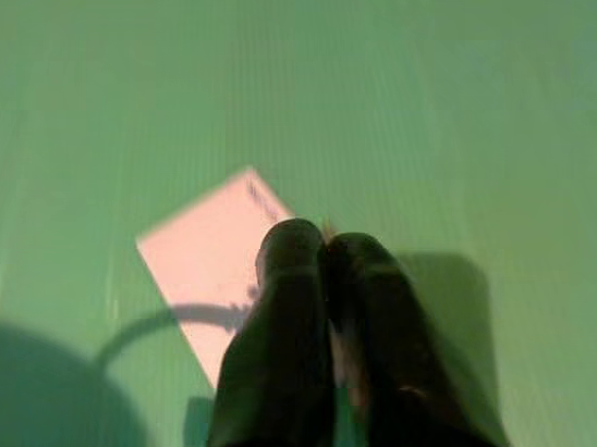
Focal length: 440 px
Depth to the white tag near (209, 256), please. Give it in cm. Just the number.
15

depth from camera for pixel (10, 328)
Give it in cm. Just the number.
15

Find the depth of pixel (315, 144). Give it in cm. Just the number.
17

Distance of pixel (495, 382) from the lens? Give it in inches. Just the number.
5

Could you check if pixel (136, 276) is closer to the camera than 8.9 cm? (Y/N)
N

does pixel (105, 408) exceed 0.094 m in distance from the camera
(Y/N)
Y

